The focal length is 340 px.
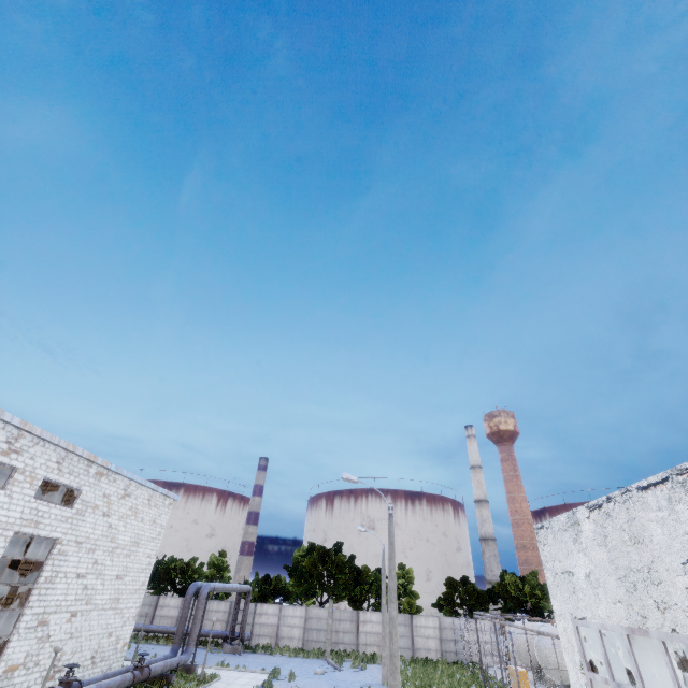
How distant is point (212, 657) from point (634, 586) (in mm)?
36564

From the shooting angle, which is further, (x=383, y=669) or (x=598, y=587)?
(x=383, y=669)

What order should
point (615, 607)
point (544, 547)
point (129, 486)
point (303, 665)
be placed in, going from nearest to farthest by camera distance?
point (615, 607) → point (544, 547) → point (129, 486) → point (303, 665)

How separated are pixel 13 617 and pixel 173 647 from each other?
11336 mm

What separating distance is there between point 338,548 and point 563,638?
36.8m

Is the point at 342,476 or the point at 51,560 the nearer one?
the point at 342,476

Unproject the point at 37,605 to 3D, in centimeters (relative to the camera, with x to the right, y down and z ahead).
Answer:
(-1575, 1344, 1766)

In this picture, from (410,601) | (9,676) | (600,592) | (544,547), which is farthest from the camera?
(410,601)

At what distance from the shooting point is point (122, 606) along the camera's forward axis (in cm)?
2358

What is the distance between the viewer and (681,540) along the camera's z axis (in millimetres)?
6973

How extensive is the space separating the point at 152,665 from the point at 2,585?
32.1 feet

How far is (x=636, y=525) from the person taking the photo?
815 centimetres

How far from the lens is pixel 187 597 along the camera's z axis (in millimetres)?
25984

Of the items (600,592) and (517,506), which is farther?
(517,506)

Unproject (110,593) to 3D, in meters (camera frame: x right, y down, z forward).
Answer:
(-15.30, 16.36, 22.52)

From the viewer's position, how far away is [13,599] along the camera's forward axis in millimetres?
18094

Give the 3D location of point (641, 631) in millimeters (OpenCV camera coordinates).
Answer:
(6953, 6727, 8047)

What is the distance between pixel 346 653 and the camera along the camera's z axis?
35.7m

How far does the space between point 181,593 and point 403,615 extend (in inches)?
1086

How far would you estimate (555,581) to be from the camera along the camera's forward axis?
38.8ft

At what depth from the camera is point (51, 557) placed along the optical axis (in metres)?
18.4

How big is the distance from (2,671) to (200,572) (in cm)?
3596

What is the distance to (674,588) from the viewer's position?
7.12 meters
